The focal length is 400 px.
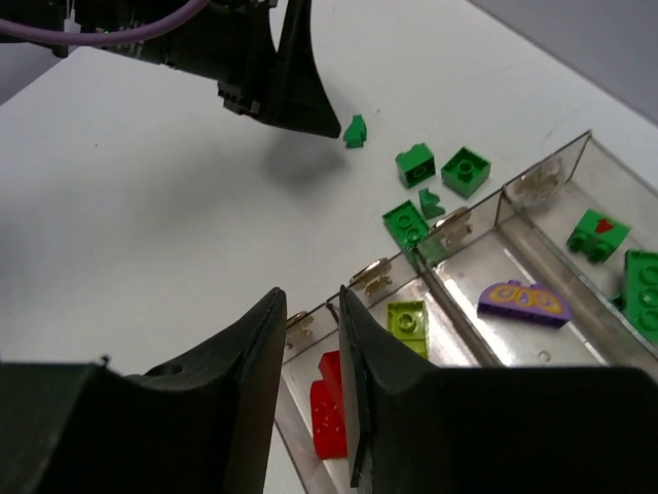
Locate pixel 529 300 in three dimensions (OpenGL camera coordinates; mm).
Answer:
(149, -35, -298)

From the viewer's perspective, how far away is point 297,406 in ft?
1.161

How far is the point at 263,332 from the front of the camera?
102 mm

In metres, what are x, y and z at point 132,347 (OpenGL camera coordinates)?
(-0.212, -0.101, -0.429)

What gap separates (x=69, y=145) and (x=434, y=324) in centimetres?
58.5

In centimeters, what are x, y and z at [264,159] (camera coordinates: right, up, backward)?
(-7.6, 11.0, -47.1)

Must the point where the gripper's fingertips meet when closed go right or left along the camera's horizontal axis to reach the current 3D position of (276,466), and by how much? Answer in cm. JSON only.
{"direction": "left", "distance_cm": 3.9}

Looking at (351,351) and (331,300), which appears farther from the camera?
(331,300)

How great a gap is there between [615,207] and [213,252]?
14.98 inches

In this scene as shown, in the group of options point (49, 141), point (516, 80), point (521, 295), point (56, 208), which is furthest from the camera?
point (49, 141)

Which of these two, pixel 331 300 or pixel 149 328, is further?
pixel 149 328

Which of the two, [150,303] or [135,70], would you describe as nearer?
[150,303]

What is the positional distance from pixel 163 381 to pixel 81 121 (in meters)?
0.684

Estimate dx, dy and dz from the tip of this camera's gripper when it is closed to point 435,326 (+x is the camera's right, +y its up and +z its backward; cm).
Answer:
(9.7, -4.6, -19.4)

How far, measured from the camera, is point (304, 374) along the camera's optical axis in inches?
14.27

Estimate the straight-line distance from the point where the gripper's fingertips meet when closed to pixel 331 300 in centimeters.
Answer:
16.2

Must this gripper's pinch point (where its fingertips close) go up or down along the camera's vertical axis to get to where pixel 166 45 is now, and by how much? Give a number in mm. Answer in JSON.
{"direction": "up", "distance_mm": 168}

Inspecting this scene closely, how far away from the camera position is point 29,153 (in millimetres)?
620

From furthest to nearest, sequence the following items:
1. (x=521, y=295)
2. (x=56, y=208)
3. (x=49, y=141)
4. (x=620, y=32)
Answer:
(x=49, y=141) → (x=56, y=208) → (x=620, y=32) → (x=521, y=295)

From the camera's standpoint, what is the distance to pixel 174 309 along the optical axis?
430 mm

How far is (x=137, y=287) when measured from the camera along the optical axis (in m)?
0.456

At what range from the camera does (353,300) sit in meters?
0.131

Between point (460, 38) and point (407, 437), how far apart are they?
19.87 inches

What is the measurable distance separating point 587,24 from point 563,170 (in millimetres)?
145

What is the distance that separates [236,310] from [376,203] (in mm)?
177

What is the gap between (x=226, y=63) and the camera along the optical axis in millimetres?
314

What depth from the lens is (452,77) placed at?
0.435 metres
